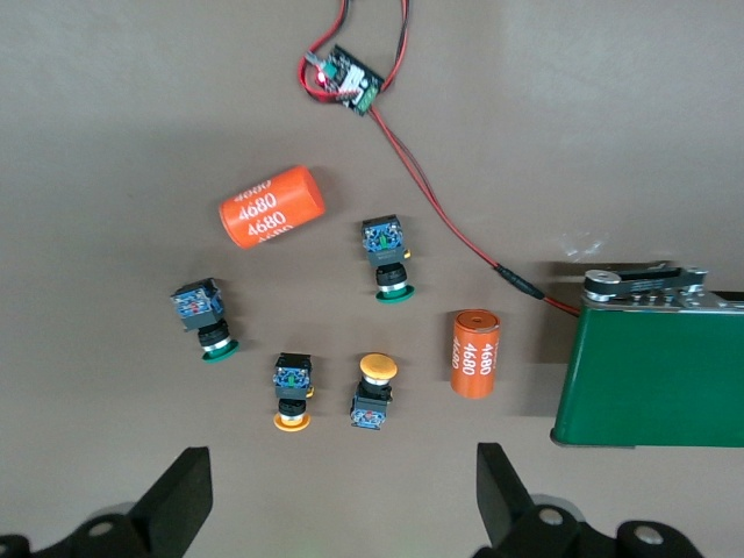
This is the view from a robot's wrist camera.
> From the camera's view, to sweep the orange cylinder located at (x=287, y=200) away from the gripper, do you sweep to the left?
Yes.
> Measuring distance in pixels from the image's bottom edge, which of the yellow cap located at (x=378, y=366) or the orange cylinder located at (x=287, y=200) is closer?
The yellow cap.
